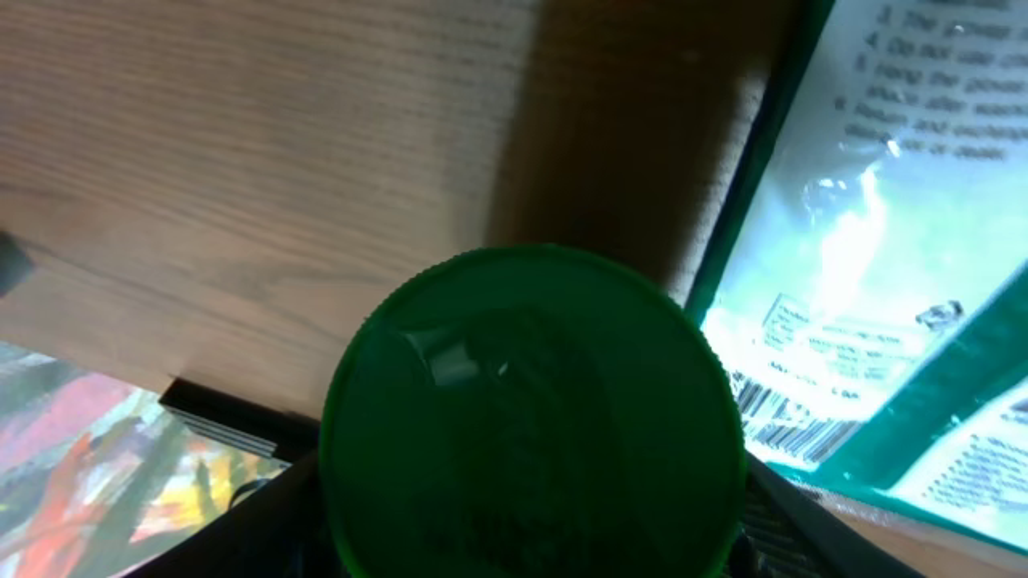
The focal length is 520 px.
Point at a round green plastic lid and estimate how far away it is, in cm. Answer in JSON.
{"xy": [530, 408], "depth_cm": 7.7}
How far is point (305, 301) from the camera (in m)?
0.224
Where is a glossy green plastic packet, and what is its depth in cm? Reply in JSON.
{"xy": [850, 209], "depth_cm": 9.6}
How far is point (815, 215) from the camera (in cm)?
10.0
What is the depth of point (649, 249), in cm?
13.7
